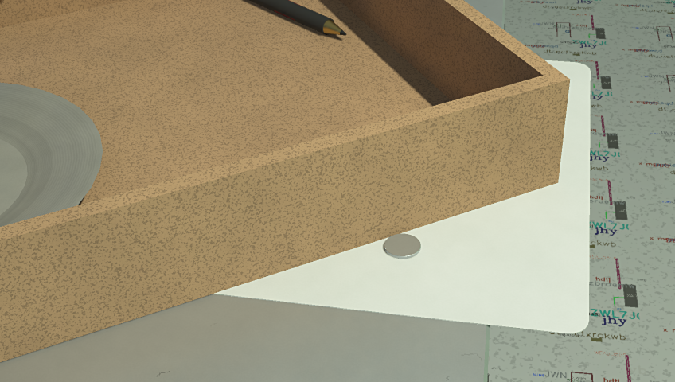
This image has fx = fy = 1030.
between the coin at (402, 246) and the surface at (216, 51) which is further from camera
Answer in a sentence.
It's the surface at (216, 51).

What depth would a depth sensor at the camera report for the surface at (515, 369)? Tell me briefly.
Maybe 154.3 centimetres.

Give an estimate of the distance between the surface at (426, 96) and the coin at (402, 246). Tell me briefly.
Roughly 17.0 centimetres.

How much farther away does the surface at (568, 72) sit than the surface at (505, 132)? Tell me briefly.
Close to 15.6 centimetres.

Where along the depth axis is the surface at (390, 30), counting from the camera? Tell me briefly.
Estimated at 79.5 centimetres.

How far is it from the surface at (216, 51) over to the surface at (390, 30)? Tell me briefly.
Around 13.6 centimetres, point to point.

